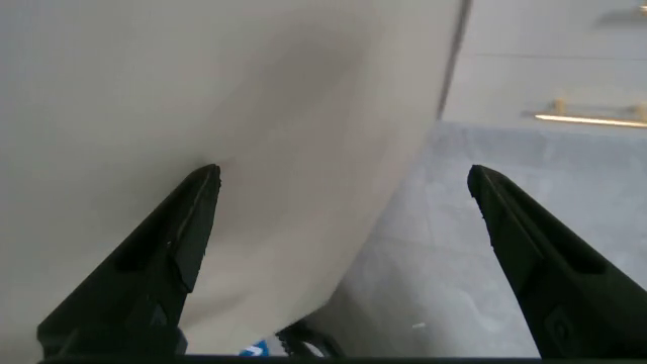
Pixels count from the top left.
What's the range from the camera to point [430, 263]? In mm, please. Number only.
655

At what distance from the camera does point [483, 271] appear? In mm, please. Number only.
631

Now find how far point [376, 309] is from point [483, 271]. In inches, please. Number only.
8.6

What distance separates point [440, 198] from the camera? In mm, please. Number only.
694

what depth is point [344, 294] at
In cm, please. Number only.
67.9

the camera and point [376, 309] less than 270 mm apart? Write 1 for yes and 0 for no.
0

